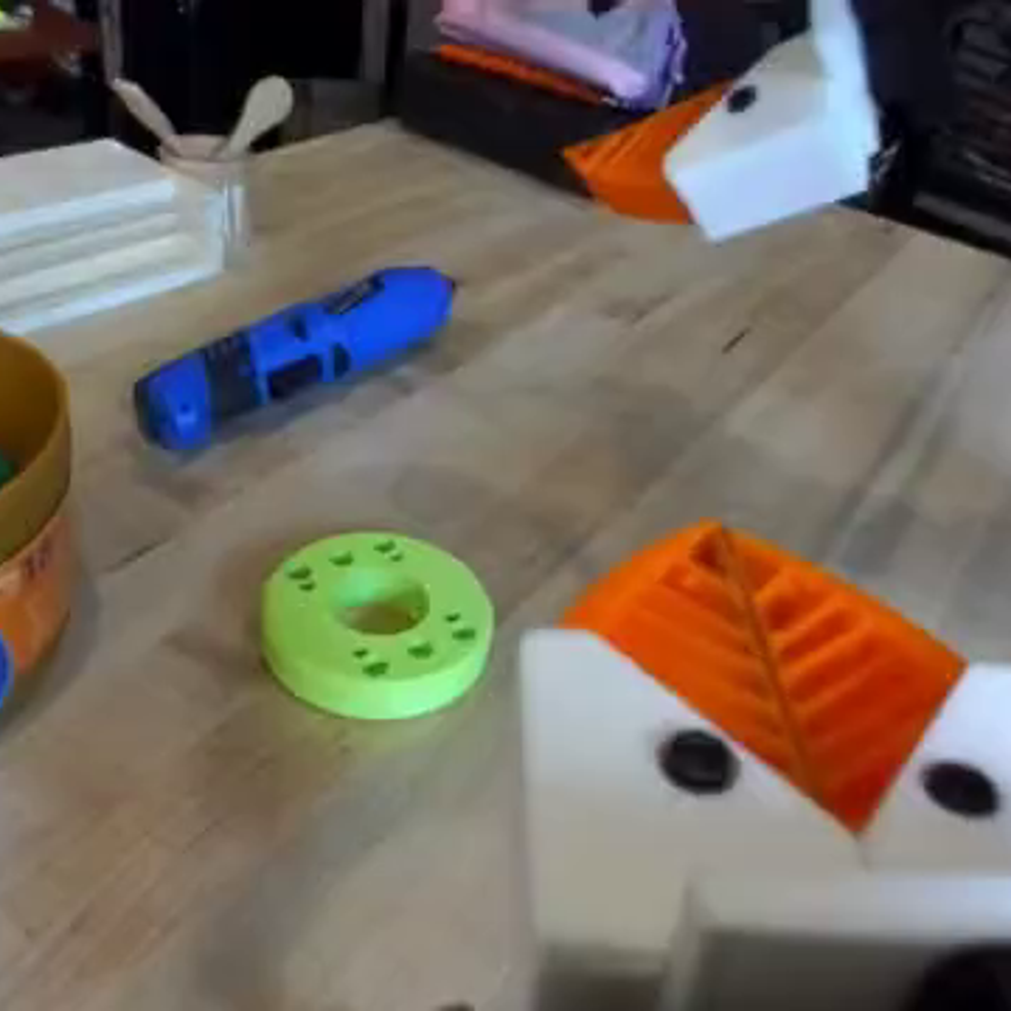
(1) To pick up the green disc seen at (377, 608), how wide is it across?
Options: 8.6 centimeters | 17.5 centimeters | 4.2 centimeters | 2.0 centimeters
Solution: 8.6 centimeters
